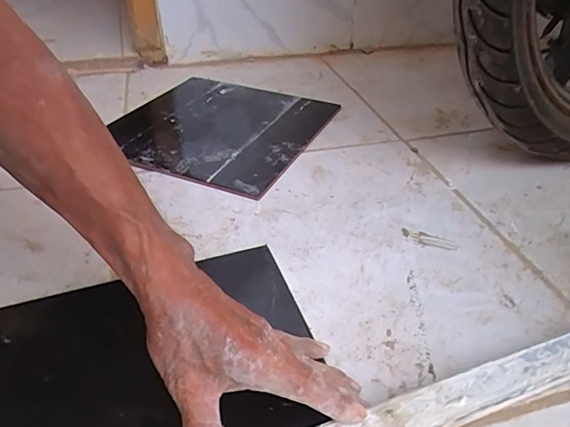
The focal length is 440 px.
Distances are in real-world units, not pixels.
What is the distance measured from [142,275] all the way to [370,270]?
0.237 m

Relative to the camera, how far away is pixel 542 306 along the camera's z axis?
40.4 centimetres

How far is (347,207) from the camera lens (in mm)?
517

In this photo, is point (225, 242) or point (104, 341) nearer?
point (104, 341)

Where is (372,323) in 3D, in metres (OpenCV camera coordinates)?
(0.076, 0.096, 0.380)

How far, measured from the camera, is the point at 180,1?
823mm

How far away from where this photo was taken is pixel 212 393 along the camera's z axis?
0.270 m

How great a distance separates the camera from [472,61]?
0.509 metres

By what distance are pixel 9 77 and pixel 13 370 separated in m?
0.216

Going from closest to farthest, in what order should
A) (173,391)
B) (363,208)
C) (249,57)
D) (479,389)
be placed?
(173,391), (479,389), (363,208), (249,57)

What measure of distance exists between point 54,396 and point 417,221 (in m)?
0.384

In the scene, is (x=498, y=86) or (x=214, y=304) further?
(x=498, y=86)

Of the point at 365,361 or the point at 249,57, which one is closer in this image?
the point at 365,361

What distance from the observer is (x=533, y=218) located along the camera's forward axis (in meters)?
0.500

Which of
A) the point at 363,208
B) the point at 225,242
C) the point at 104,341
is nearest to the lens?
the point at 104,341

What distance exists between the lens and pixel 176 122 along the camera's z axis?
0.666 metres

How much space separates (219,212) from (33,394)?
25.3 cm

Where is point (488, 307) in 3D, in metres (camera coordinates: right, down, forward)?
(0.186, 0.086, 0.398)

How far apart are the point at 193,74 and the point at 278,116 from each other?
0.857 ft

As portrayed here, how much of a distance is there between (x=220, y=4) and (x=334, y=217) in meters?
0.559

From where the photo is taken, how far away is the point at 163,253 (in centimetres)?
28.1

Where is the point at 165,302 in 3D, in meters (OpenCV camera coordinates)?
(-0.073, 0.055, 0.269)

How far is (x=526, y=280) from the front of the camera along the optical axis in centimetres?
43.0
